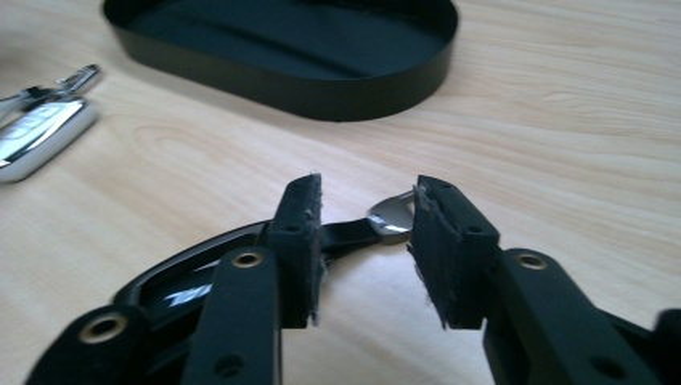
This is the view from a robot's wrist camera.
- Tell me how far into the scene the point at (135, 244) sits, measured from the camera.
- Roughly 168mm
- Tell me how far into the scene the point at (98, 220) sits, measured from the camera.
- Roughly 179mm
- Tell me how far into the scene the point at (185, 188) sits, measured from the camera.
- Roughly 190mm
- Tell me how far into the scene the point at (161, 45) sits, measured from the camera.
- Roughly 243mm
